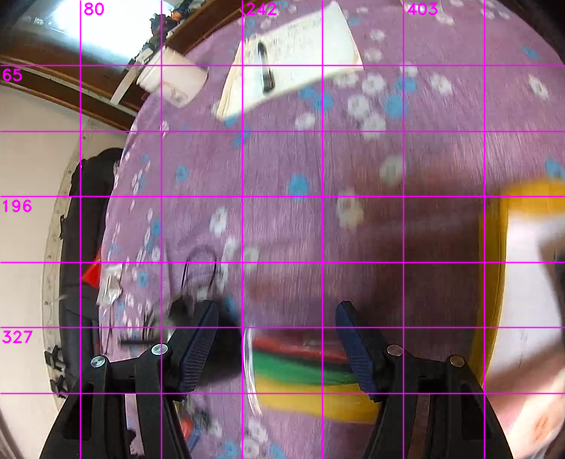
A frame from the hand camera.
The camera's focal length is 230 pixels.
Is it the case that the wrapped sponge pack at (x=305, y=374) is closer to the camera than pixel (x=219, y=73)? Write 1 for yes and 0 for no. 1
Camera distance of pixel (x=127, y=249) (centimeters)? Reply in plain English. Somewhere near 33.0 centimetres.
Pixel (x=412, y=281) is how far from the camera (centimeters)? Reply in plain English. 10.4 centimetres.
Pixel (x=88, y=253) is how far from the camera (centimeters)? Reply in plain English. Depth: 92.7 centimetres.
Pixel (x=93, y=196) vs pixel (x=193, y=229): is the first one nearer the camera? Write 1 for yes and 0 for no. 0
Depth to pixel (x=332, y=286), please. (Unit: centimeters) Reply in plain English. The depth is 12.8 centimetres.
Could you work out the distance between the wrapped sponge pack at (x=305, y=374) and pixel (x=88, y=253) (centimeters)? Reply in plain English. Looks like 137.2 centimetres.
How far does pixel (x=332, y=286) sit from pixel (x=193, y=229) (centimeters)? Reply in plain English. They're about 15.2 centimetres apart.
